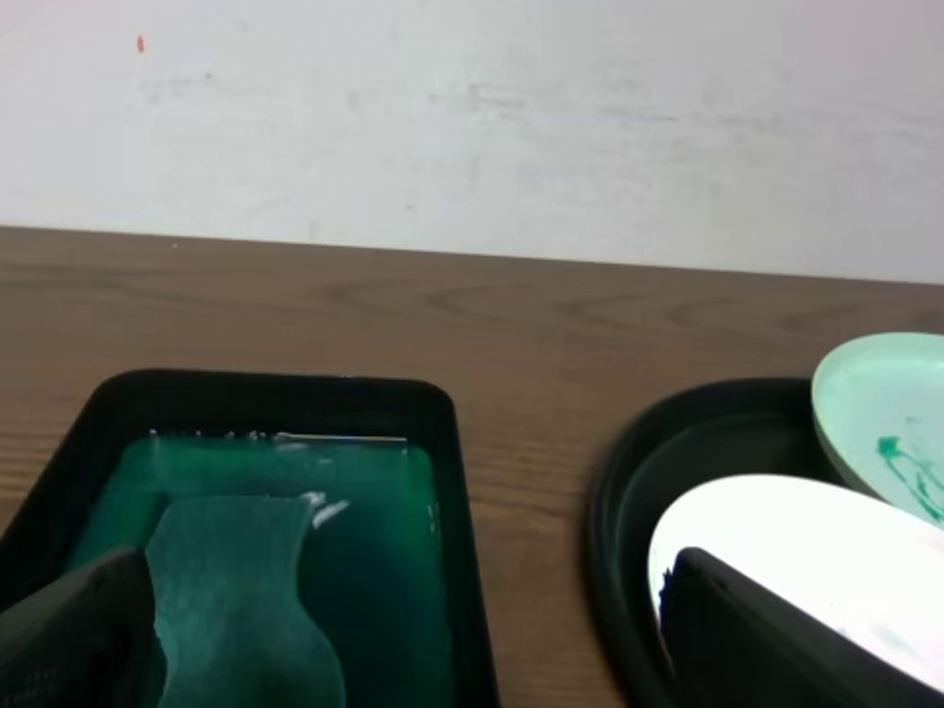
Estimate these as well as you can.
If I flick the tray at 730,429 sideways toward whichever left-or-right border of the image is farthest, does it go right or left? Left.
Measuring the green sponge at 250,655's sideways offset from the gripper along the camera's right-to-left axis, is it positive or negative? Positive.
